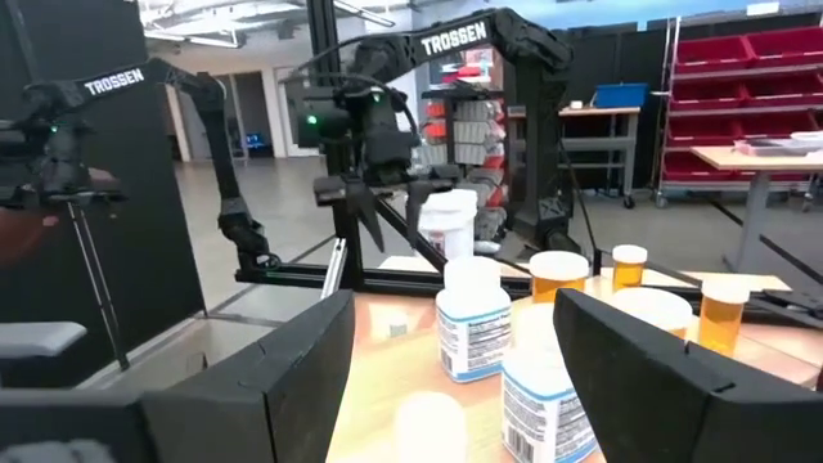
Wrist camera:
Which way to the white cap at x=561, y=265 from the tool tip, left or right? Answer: right
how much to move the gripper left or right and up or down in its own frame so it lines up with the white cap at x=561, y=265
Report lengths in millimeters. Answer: 107 millimeters to the right and 83 millimeters down
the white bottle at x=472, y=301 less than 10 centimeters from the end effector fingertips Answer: no
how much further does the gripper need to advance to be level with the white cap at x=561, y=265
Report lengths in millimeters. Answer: 203 millimeters
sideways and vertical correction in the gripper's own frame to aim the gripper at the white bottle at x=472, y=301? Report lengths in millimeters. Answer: 30 millimeters to the right and 87 millimeters down
